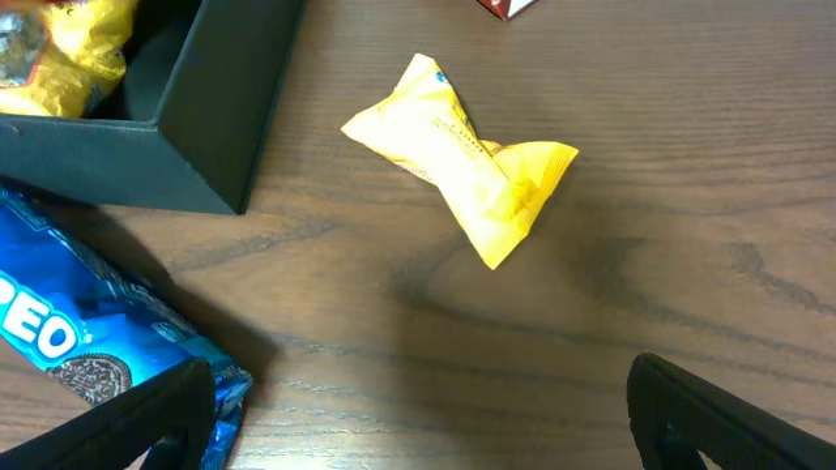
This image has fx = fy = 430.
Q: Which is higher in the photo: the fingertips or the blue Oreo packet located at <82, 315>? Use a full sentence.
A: The blue Oreo packet located at <82, 315> is higher in the photo.
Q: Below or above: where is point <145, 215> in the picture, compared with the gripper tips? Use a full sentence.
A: In the picture, point <145, 215> is above the gripper tips.
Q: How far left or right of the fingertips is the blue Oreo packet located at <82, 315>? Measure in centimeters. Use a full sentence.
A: Laterally, the blue Oreo packet located at <82, 315> lies away from the gripper tips by 13.3 centimeters left.
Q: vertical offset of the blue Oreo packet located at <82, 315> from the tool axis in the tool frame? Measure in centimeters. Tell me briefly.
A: You'd move 2.8 centimeters down.
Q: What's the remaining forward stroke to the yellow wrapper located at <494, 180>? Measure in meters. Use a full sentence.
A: For the fingertips to be even with the yellow wrapper located at <494, 180>, the arm must advance 0.107 meters.
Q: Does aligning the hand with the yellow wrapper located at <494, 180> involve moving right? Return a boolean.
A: true
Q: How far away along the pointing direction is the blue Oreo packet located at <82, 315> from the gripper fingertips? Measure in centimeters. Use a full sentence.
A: Projected onto the approach axis, the distance from the fingertips to the blue Oreo packet located at <82, 315> comes to 6.6 centimeters.
